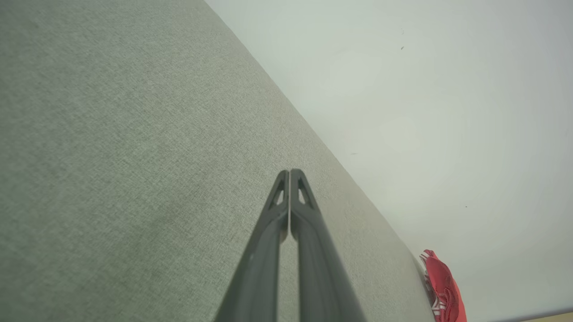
**Question:** How far apart are point (181, 143) and point (451, 180) in real space, point to point?
**Answer:** 78.4 cm

**Question:** Tell me by how much point (512, 163) is farther from the camera than point (133, 238).
**Answer:** 47.9 cm

**Question:** Along the viewing direction, how far away is point (82, 291)?
**Answer:** 10.8 cm

**Question:** How far does the camera sit from point (509, 233)?
**Answer:** 75.0 cm

**Question:** What distance is point (408, 21) from the camera at?
**Answer:** 47.7 cm

**Question:** how far past point (181, 143) is point (451, 180), depth-wise
**Answer:** 49.0 cm

